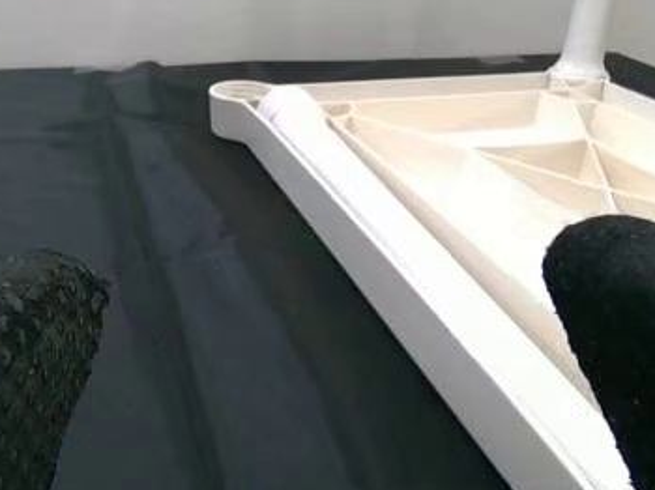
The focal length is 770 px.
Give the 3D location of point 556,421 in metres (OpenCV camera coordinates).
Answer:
(0.080, 0.061, 0.276)

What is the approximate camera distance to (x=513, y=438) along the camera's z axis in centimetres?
28.9

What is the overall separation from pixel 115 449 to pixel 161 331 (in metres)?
0.08

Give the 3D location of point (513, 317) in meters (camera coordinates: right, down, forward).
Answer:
(0.081, 0.031, 0.340)

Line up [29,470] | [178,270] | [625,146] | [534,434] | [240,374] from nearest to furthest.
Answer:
[29,470] < [534,434] < [240,374] < [178,270] < [625,146]

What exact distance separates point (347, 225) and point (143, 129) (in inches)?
9.50

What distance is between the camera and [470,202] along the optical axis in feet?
1.54

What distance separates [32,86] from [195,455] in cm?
49.7

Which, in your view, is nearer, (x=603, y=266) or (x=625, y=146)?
(x=603, y=266)

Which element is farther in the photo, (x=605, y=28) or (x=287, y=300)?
(x=605, y=28)

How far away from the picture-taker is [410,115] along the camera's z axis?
1.899 feet

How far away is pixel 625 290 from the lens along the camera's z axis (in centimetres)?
8.7

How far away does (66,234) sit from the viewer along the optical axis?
428 millimetres

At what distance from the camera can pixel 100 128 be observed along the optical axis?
1.926 feet

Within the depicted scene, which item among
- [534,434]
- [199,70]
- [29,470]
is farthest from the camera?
[199,70]

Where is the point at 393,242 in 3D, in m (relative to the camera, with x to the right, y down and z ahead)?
(0.033, -0.002, 0.380)

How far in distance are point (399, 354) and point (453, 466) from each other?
69 millimetres

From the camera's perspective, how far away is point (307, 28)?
81.3 cm

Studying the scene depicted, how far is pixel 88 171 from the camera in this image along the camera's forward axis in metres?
0.51

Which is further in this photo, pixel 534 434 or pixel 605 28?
pixel 605 28

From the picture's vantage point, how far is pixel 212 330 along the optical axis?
0.36 m

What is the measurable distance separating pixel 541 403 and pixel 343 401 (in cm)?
8.3

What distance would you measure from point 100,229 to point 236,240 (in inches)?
3.14
